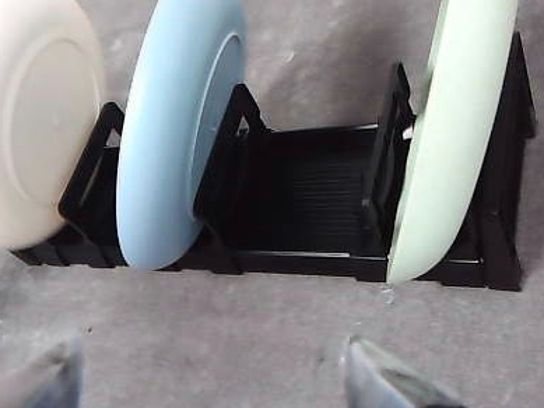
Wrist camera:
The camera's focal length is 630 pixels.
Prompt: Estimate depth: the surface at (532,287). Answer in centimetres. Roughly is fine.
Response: The depth is 35 centimetres.

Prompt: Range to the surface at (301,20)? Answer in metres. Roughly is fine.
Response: Somewhere near 0.57 metres.

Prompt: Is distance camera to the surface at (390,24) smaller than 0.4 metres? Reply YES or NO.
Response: NO

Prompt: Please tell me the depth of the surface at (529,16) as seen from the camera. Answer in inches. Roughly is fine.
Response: It's about 18 inches away.

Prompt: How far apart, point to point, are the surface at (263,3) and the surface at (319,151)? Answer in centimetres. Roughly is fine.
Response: Roughly 21 centimetres in a straight line.

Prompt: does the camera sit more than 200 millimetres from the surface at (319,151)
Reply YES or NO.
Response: YES

